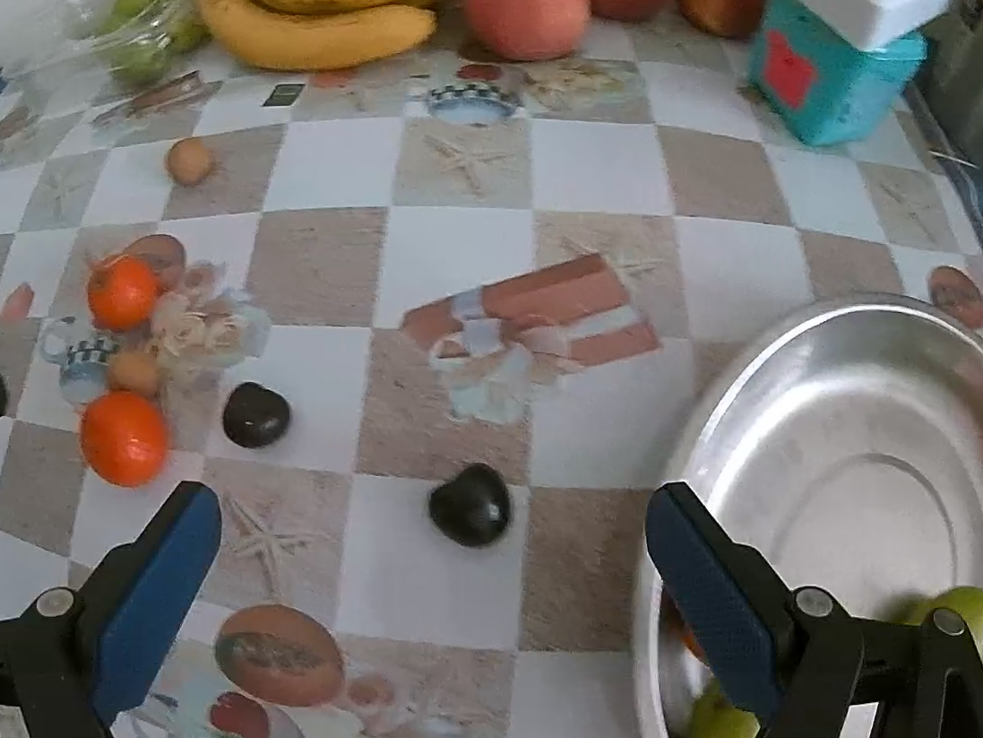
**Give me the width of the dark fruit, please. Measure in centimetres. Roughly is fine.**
3 cm.

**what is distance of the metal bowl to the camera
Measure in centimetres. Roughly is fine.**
18 cm.

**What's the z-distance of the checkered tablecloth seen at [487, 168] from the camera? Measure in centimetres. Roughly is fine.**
26 cm.

